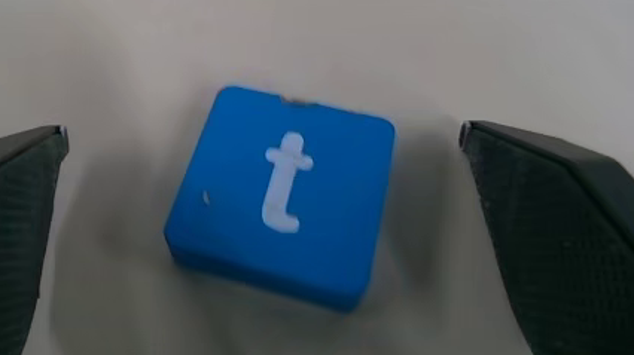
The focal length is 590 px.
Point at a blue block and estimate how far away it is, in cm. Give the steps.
Pixel: (280, 199)
Endpoints: (190, 166), (380, 220)
Apparent size = √((380 − 190)² + (220 − 166)²) = 198 px
Physical size ≈ 3.0 cm
Distance = focal length × physical size / apparent size = 590 × 3.0 / 198 = 8.9 cm
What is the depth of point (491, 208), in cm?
8.8
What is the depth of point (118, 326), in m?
0.093
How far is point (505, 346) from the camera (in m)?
0.088
